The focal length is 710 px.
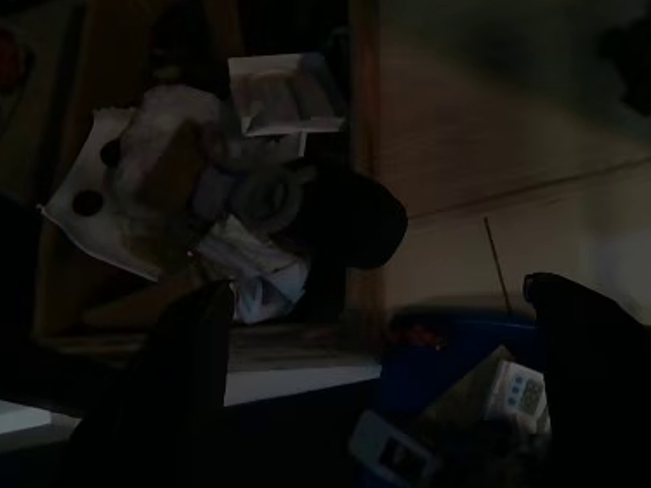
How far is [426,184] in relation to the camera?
2.620 ft

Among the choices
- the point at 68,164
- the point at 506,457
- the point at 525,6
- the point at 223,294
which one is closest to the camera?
the point at 223,294

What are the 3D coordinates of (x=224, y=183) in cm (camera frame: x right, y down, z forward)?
(-9.2, -5.5, 64.1)

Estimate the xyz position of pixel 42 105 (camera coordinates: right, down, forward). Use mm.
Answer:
(-405, -198, 994)

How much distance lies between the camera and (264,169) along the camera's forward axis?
0.64m

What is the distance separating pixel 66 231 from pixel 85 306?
0.09 meters

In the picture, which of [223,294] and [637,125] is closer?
[223,294]

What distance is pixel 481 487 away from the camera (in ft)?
1.98

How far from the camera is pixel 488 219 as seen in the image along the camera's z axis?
2.511 ft

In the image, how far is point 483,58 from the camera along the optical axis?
0.83 metres

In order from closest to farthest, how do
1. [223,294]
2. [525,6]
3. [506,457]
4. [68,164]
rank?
[223,294], [506,457], [68,164], [525,6]

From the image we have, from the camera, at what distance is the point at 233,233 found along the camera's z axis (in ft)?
1.98

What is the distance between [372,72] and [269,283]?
0.980 feet

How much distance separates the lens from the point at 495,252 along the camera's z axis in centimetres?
75.0

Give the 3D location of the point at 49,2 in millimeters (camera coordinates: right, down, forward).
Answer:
(-428, -373, 1063)

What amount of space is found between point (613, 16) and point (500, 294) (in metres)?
0.36

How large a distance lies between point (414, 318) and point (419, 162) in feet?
0.61

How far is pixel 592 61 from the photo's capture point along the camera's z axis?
79.7 cm

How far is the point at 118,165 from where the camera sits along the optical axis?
66.5 centimetres

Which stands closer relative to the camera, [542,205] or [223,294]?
[223,294]

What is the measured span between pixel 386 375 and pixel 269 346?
0.14 m

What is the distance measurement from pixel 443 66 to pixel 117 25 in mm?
394

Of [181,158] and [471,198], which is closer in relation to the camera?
[181,158]
